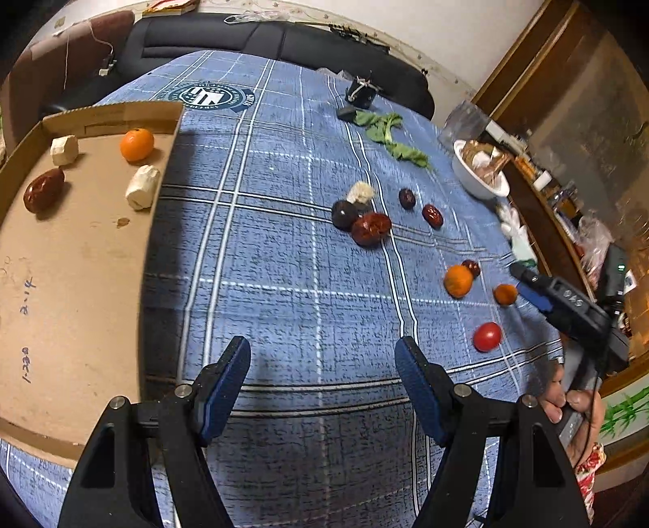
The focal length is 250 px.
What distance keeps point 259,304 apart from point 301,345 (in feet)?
0.126

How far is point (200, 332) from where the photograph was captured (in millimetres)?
134

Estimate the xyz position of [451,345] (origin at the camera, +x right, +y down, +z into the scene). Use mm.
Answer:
(118, 66, 202)

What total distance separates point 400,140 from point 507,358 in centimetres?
40.0

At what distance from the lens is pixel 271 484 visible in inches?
3.90

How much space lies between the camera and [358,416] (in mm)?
142

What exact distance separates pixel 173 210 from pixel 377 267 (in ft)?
0.582

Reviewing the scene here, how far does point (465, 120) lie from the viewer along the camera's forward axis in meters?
0.432

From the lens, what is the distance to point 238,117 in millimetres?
264

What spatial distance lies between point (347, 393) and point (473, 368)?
0.458 ft

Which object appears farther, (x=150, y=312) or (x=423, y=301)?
(x=423, y=301)

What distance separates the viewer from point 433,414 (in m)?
0.064

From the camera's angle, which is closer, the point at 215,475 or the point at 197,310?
the point at 215,475

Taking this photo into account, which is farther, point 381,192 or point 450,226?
point 450,226

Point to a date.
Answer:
(44, 195)

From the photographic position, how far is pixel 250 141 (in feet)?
0.793

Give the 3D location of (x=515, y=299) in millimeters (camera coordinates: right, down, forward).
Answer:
(251, 34, 254)

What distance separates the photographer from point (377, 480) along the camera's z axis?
0.388 ft

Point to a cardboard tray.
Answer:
(81, 284)
